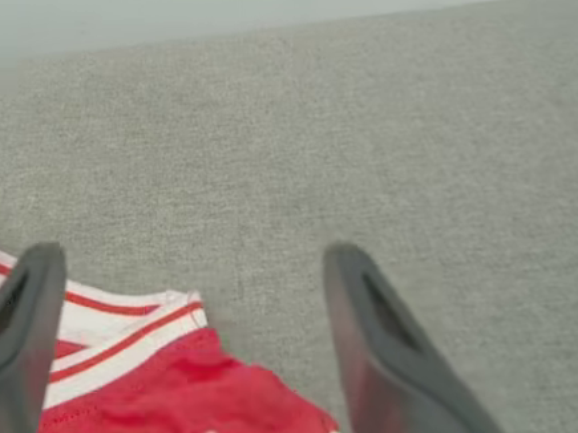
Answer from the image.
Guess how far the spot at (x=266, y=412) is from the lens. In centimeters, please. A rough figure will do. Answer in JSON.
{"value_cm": 19}
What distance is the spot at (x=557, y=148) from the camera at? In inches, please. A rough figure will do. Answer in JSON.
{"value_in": 12}
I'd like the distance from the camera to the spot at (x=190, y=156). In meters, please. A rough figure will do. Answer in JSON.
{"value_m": 0.30}
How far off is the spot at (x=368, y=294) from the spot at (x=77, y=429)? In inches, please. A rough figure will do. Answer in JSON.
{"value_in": 5}
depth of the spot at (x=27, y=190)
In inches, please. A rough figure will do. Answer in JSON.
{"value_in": 11}
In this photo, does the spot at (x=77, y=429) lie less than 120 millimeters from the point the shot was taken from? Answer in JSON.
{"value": false}
